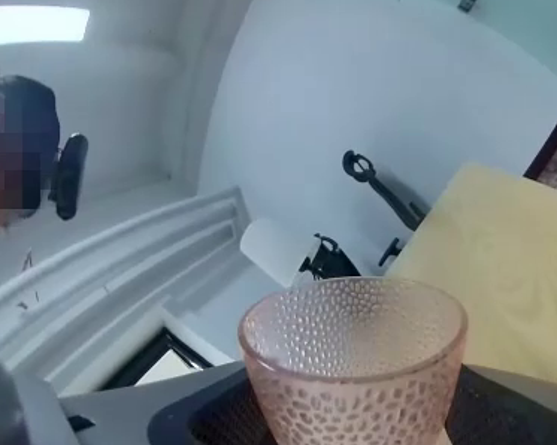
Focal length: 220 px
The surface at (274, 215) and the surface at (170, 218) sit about 0.79 m from each other.
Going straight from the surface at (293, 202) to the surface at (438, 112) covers 1.20 m.
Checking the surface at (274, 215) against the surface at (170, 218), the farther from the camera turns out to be the surface at (274, 215).
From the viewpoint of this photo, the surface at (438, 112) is 1.09 m away.
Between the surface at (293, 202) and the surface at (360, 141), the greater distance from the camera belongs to the surface at (293, 202).
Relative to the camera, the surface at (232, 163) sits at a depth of 2.03 m.
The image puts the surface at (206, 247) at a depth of 2.06 m.
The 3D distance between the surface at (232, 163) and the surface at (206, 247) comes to 0.75 m.
